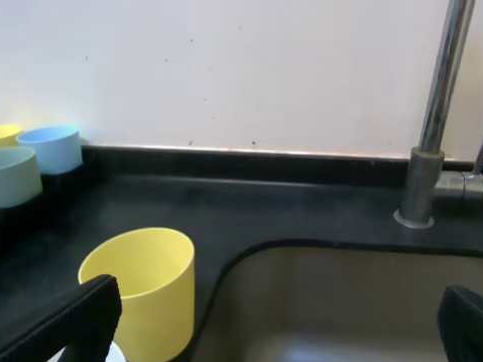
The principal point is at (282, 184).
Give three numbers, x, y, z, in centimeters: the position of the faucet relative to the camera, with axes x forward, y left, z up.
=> (38.8, -17.3, 0.3)
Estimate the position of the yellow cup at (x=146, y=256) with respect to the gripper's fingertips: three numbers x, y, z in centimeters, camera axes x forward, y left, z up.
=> (16.6, 11.0, -2.8)
